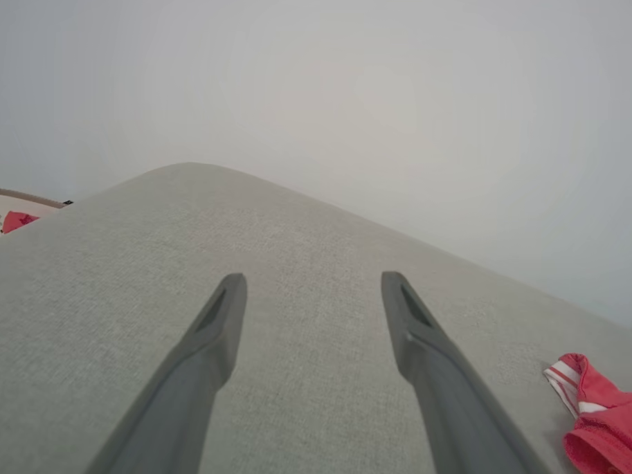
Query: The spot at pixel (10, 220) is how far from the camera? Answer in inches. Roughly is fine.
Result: Roughly 24 in.
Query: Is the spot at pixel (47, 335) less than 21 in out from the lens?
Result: Yes
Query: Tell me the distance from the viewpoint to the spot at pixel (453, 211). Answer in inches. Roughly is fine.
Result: I'd say 27 in.
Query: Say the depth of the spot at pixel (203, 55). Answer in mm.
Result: About 670 mm from the camera.
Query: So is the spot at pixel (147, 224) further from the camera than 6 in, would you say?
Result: Yes
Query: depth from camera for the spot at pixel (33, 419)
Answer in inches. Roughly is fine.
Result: Roughly 7 in from the viewpoint.
